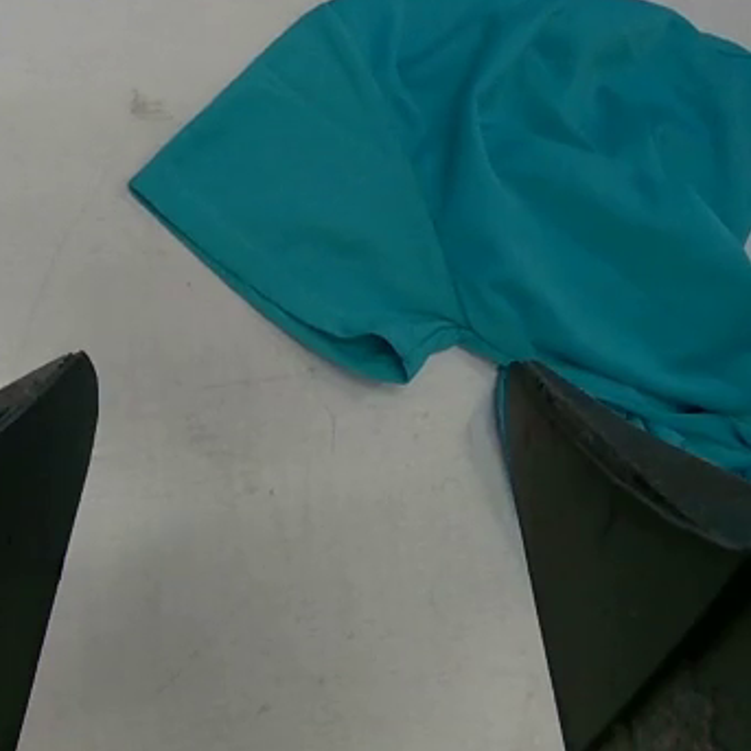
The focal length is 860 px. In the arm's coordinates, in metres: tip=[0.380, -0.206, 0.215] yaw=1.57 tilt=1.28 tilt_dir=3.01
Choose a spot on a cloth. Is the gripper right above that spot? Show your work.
Cloth: pixel (502, 156)
Where the gripper would land: (105, 494)
Offset right in the image ~ 0.166 m
Offset up in the image ~ 0.164 m
Image right, in the arm's axes = (cos(yaw), sin(yaw)) = (cos(1.57), sin(1.57)) = (0.001, 1.000)
Image up, in the arm's axes = (-sin(yaw), cos(yaw)) = (-1.000, 0.001)
Move = offset right * image right + offset up * image up = 0.166 * (0.001, 1.000) + 0.164 * (-1.000, 0.001) = (-0.164, 0.166) m
Goal = tip + move = (0.380, -0.206) + (-0.164, 0.166) = (0.216, -0.040) m
Length of the move = sqrt((-0.164)**2 + 0.166**2) = 0.233 m
Lined up (within 0.02 m)? 0.233 >= 0.02, so no
